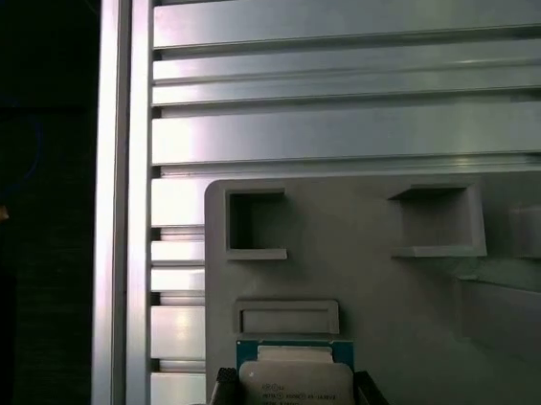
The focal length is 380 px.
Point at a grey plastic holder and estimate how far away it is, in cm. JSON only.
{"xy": [257, 316], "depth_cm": 20.8}
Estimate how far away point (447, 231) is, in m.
0.20
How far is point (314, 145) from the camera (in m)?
0.23
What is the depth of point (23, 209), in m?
1.12
